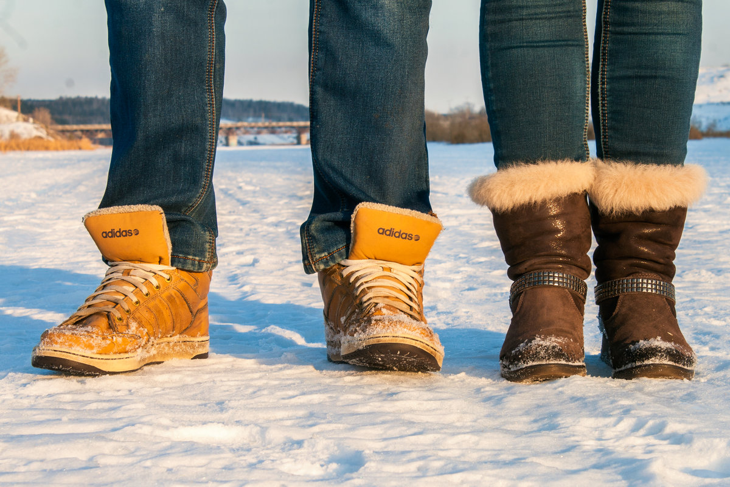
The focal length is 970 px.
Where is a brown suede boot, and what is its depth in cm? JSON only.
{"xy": [541, 264], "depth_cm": 116.2}
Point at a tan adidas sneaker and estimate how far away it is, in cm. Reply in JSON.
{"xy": [131, 301], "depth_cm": 116.7}
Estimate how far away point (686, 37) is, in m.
1.15
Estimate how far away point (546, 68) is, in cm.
115.3
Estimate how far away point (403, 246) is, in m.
1.19
